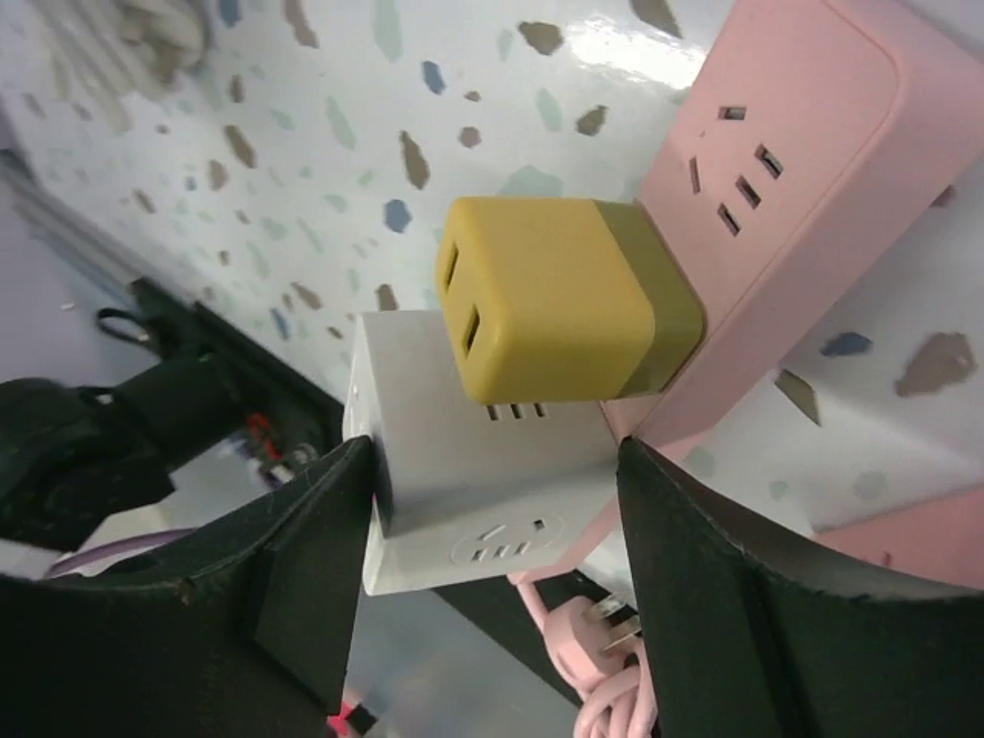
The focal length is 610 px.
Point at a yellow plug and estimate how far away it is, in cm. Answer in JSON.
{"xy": [554, 300], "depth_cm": 11.1}
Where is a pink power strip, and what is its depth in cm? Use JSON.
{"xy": [800, 200], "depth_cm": 10.1}
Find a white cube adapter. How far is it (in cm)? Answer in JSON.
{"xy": [477, 492], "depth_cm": 13.4}
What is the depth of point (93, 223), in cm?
43.8
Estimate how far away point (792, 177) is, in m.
0.101
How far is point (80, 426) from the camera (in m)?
0.306
